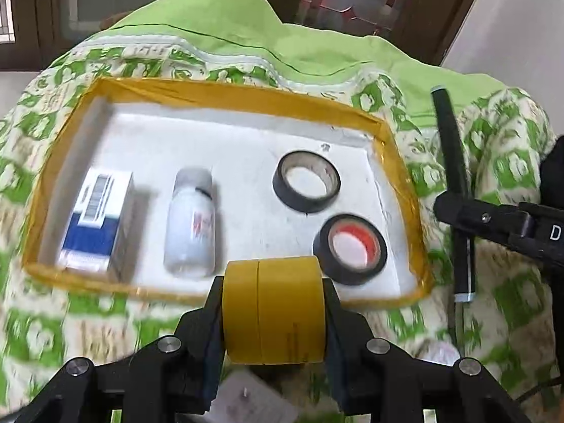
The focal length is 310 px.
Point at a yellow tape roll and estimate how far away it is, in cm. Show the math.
Location: (274, 322)
Edges: (222, 314), (324, 309)
Size in the image = sqrt((324 - 222)^2 + (314 - 309)^2) = 102 px
True size ≈ 3.3 cm
Depth = focal length * true size / size in the image = 310 * 3.3 / 102 = 10.0 cm
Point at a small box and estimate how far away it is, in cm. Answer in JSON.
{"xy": [94, 246], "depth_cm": 16.7}
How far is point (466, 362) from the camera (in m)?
0.063
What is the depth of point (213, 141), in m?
0.287
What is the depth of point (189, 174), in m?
0.225
